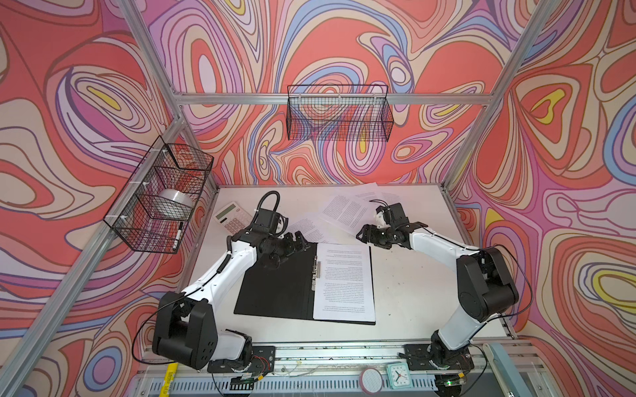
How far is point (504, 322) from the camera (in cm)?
84.0
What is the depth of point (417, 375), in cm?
72.5
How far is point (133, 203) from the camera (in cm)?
68.0
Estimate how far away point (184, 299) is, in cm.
44.0
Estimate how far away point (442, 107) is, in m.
0.98
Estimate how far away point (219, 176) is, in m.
1.22
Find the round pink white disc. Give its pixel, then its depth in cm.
(371, 380), 68.0 cm
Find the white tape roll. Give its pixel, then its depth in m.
(182, 197), 0.751 m
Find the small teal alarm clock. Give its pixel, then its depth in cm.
(399, 376), 70.4 cm
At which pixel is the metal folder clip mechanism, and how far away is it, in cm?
(317, 272), 92.1 cm
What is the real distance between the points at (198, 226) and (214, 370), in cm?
61.5
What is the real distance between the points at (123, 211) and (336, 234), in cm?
72.8
